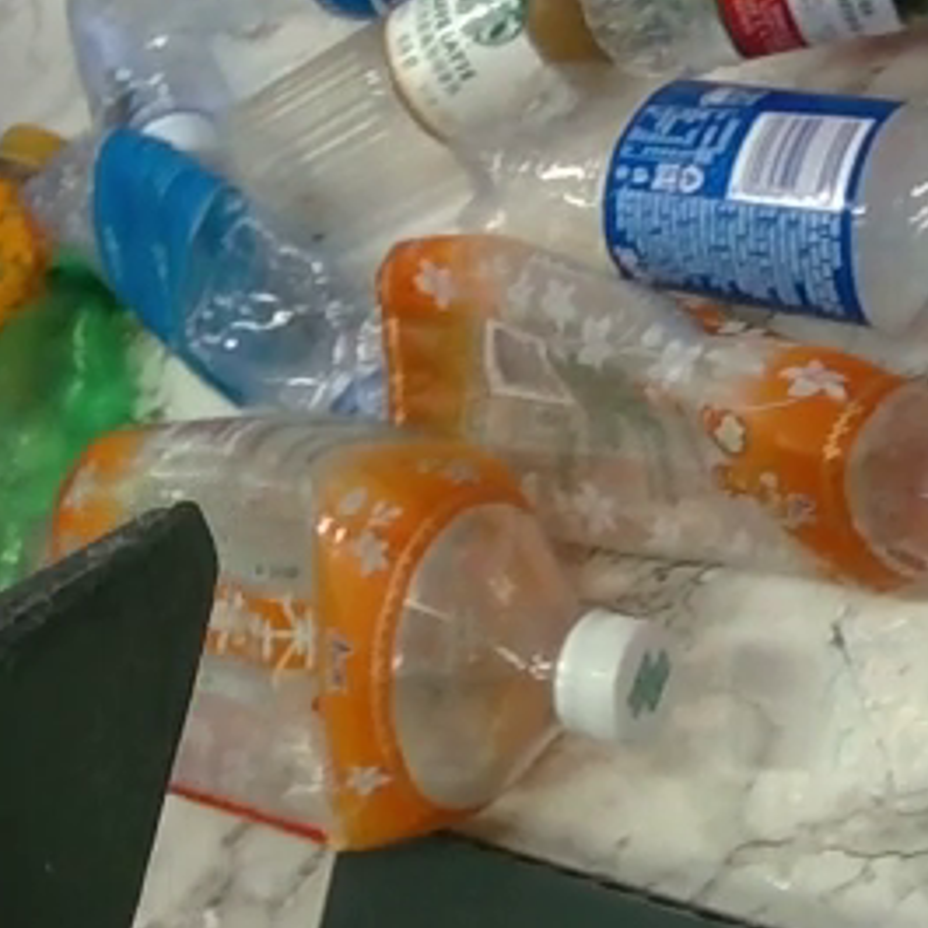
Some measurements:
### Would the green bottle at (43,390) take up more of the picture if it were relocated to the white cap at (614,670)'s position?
Yes

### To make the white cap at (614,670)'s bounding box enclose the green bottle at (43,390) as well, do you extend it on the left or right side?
Left

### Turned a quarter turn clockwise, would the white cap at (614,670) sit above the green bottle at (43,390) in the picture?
No

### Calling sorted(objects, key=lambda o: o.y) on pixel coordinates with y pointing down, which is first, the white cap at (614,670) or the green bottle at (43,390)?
The green bottle

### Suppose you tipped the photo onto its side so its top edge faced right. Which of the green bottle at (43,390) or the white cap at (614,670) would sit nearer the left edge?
The white cap

